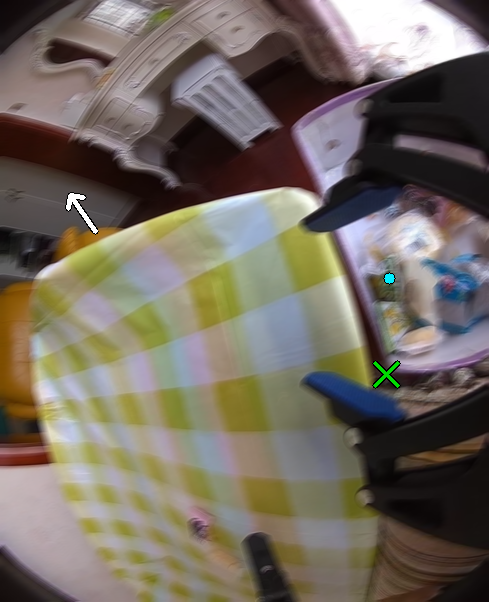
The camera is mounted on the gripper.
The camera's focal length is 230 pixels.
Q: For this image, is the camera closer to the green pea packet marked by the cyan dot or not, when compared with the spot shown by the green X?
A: no
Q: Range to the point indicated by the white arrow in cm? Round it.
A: roughly 126 centimeters
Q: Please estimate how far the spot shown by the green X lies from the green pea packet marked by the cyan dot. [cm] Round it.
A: roughly 10 centimeters
